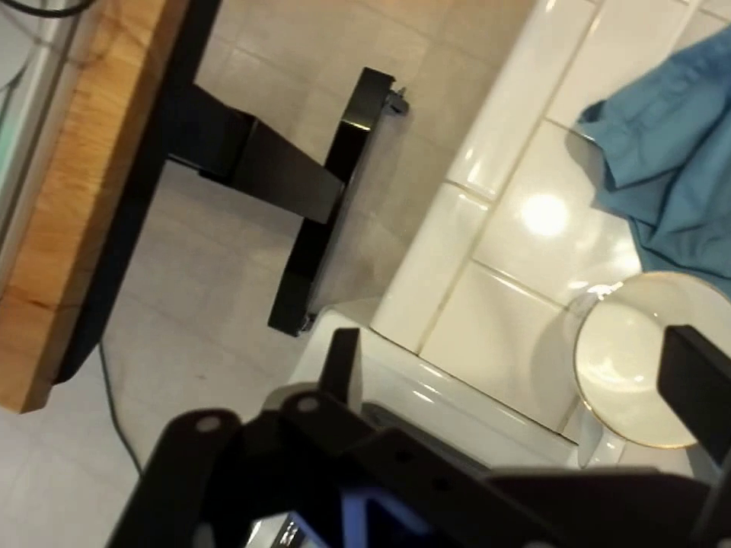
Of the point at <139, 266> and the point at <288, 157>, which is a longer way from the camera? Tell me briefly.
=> Looks like the point at <139, 266>.
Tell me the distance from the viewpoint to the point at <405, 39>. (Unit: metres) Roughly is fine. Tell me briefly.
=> 1.4 m from the camera.
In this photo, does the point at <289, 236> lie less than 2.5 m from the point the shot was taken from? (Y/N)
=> Y
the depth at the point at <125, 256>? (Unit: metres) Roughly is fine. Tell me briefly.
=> Maybe 0.6 m.
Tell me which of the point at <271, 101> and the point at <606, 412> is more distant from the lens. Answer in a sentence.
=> The point at <271, 101>, it's more distant.
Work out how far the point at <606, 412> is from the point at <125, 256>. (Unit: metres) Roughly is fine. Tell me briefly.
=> Just about 0.5 m.
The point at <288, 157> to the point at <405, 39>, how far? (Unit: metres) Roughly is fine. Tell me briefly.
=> Just about 0.6 m.
